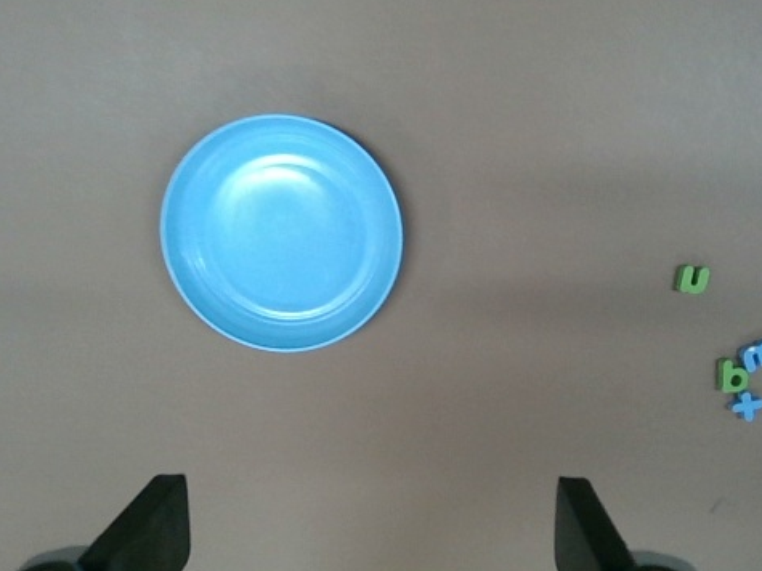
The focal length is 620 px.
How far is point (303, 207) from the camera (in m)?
0.530
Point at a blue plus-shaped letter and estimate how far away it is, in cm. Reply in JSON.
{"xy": [749, 403], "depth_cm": 57.9}
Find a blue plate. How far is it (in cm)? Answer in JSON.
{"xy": [279, 222], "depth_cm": 53.3}
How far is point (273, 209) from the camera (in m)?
0.530
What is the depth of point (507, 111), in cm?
51.9
